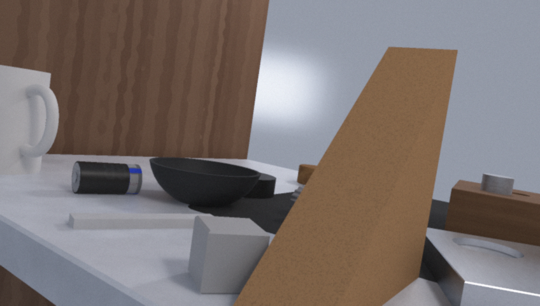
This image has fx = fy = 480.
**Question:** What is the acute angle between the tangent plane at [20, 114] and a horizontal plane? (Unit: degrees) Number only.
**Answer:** 90

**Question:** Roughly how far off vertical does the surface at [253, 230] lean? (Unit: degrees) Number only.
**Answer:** 88

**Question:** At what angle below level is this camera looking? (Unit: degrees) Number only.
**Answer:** 4

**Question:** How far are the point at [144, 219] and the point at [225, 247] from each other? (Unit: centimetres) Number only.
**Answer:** 11

